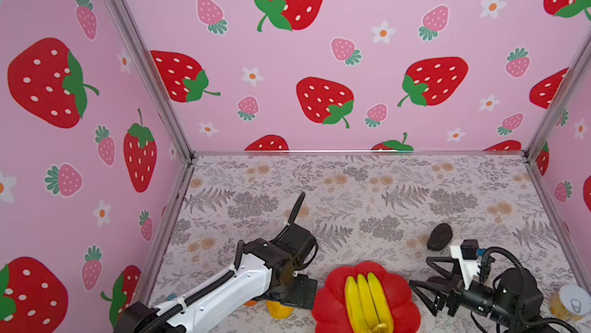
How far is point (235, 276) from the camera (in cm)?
54.6
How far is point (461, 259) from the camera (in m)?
0.69
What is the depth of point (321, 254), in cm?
99.9
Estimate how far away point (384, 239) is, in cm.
102.9
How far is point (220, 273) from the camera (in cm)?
54.7
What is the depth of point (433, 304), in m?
0.70
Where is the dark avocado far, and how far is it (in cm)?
(440, 235), 99.5 cm
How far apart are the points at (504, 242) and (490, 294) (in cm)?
38.0
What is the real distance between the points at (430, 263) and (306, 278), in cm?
27.6
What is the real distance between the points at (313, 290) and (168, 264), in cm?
45.6
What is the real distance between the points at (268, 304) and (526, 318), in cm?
55.7
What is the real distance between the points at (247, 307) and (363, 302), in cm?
28.9
